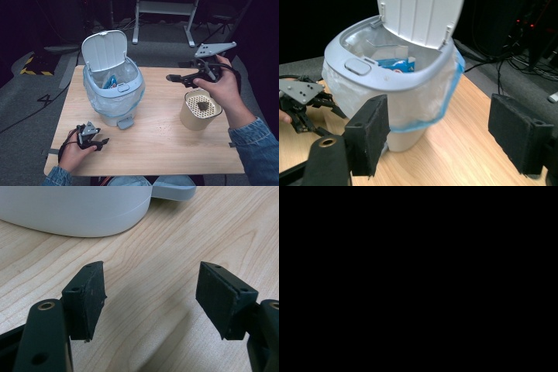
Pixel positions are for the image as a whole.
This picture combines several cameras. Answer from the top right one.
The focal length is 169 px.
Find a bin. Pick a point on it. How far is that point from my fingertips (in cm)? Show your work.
Where the fingertips would meet: pixel (437, 102), depth ≈ 11.2 cm
Bin: pixel (388, 77), depth ≈ 22.9 cm
Forward = object depth − fingertip depth = 22.9 − 11.2 = 11.7 cm
Right of the fingertips ≈ -5.7 cm
Down from the fingertips ≈ -2.7 cm
Distance = √(forward² + right² + down²) = √(11.7² + (-5.7)² + (-2.7)²) = 13.3 cm
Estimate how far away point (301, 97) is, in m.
0.34
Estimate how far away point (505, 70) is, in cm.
173.9
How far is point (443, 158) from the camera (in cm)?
41.2
